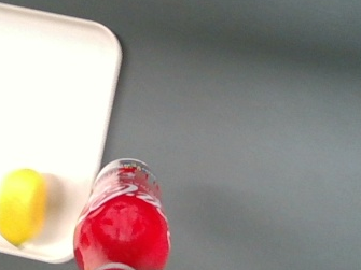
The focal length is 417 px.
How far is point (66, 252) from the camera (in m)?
0.470
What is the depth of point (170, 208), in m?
0.465
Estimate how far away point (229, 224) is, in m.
0.464
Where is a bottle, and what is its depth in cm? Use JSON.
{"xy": [119, 227], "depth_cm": 18.1}
